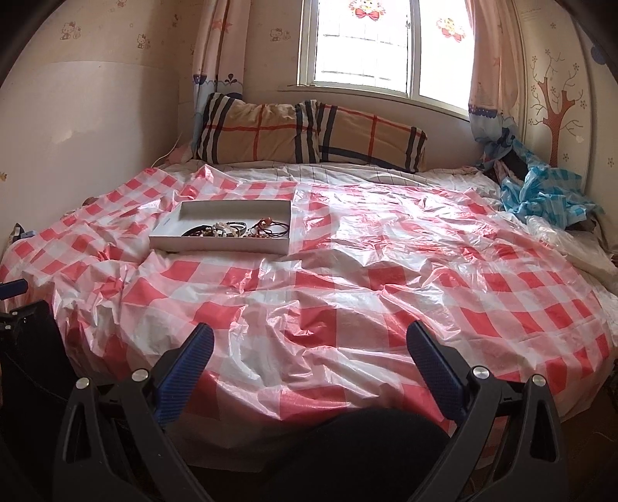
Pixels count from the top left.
50 cm — is the surface at <161, 322> closer than that to the camera? Return a boolean. Answer: true
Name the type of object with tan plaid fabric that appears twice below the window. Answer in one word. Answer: Pillow
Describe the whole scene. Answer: A bedroom is seen from a gripper camera, with two dark jaws with blue pads at the bottom of the view. A bed covered in a shiny red and white checked sheet holds a shallow white box of small tangled items, with two plaid pillows at the far end. Behind it are a bright window, light curtains and patterned walls, including a brown tree design on the right.
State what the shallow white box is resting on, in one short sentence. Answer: The shallow white box is resting on the red and white checked cover.
Let me know the depth of the jewelry seen at <236, 230>. (in centimeters) Answer: 47.1 cm
Give an estimate of the distance between the surface at <314, 190> and the surface at <478, 199>. (in centimeters) Answer: 62.1 cm
